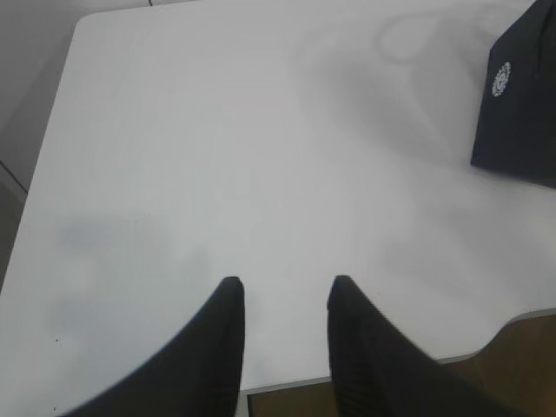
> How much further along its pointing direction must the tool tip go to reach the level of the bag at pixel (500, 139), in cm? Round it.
30 cm
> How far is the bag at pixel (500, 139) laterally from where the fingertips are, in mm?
right: 207 mm
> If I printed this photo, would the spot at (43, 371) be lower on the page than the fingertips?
yes
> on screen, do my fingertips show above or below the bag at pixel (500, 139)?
below
